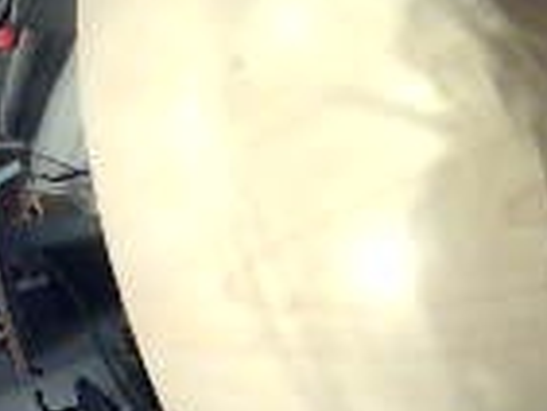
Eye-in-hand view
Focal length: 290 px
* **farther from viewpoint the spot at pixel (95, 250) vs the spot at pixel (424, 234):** the spot at pixel (95, 250)
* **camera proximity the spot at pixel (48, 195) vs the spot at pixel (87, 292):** the spot at pixel (87, 292)
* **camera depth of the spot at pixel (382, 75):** 0.2 feet
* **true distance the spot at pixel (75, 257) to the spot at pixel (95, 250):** 0.4 feet
